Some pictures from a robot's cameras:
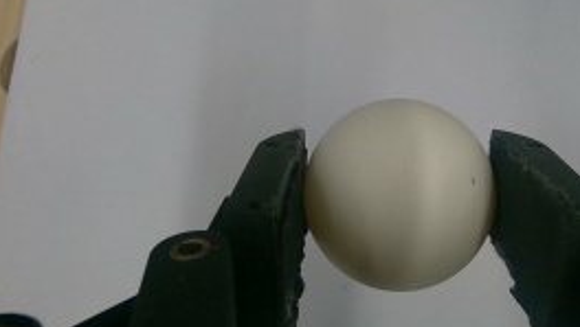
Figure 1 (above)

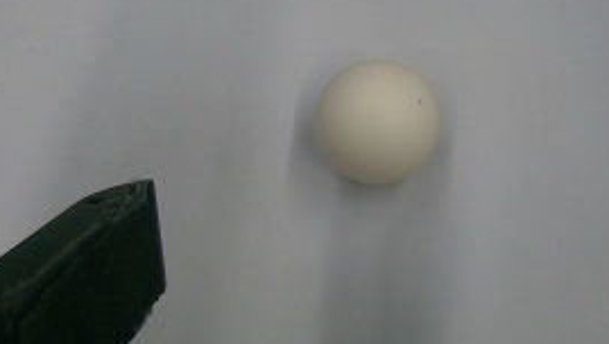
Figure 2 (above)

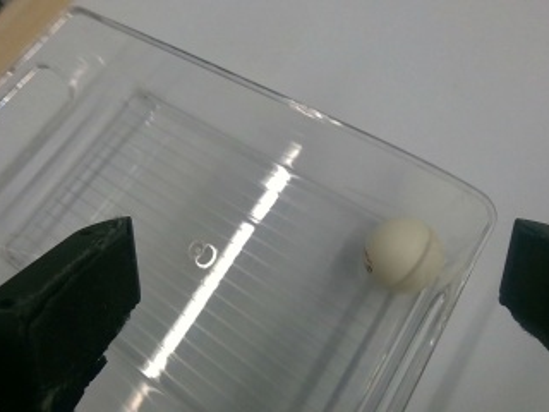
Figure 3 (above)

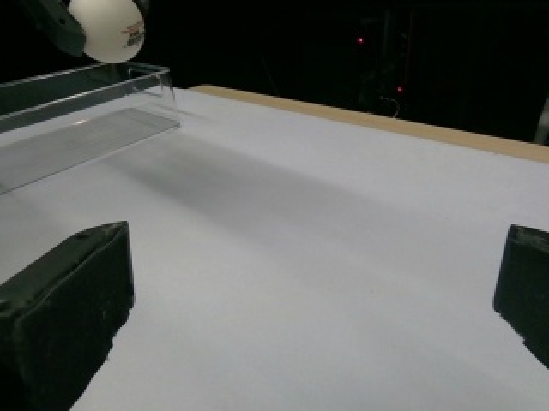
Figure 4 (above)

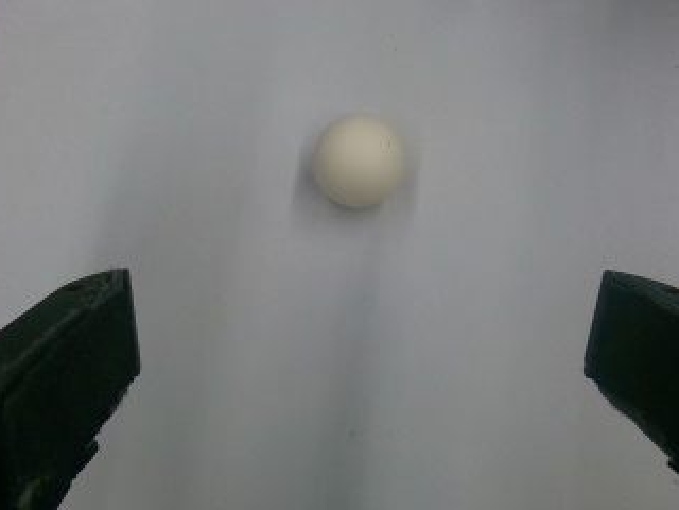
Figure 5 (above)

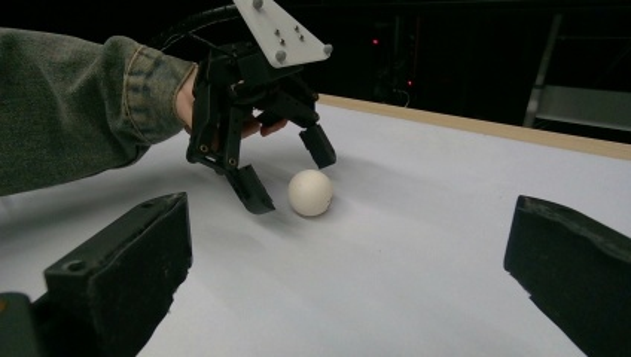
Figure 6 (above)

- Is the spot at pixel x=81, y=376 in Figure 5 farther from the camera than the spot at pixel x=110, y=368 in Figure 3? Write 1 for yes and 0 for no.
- 0
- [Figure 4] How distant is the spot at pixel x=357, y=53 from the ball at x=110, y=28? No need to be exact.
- Roughly 150 centimeters.
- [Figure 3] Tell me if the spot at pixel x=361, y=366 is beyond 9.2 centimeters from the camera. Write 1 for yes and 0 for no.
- 1
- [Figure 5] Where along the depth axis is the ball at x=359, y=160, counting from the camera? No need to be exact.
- Roughly 19 centimeters.
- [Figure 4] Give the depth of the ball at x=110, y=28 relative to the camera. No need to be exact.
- Roughly 20 centimeters.
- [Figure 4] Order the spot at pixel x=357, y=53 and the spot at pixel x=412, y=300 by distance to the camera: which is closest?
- The spot at pixel x=412, y=300.
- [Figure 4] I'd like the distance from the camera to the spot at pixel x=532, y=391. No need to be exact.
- Roughly 17 centimeters.
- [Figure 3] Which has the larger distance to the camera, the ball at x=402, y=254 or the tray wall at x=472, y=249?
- The tray wall.
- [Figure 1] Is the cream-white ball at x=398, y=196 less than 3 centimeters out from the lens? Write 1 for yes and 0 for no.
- 0
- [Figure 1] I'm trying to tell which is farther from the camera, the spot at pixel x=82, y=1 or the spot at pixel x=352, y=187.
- The spot at pixel x=82, y=1.
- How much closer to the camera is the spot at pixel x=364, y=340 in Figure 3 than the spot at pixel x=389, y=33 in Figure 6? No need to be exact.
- 134 centimeters.
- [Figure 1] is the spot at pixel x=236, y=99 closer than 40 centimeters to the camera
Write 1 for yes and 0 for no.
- 1
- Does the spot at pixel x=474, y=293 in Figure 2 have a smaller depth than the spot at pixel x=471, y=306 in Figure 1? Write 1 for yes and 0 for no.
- 1
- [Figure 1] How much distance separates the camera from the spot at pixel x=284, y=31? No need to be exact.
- Roughly 30 centimeters.
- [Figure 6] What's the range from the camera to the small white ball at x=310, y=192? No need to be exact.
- Roughly 27 centimeters.
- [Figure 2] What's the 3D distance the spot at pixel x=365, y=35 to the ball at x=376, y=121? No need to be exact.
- Roughly 6 centimeters.
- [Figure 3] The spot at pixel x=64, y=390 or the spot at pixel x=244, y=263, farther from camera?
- The spot at pixel x=244, y=263.
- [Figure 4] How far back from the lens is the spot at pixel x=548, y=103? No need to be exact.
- Roughly 138 centimeters.
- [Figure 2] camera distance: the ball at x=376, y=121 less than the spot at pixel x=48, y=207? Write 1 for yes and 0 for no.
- 1
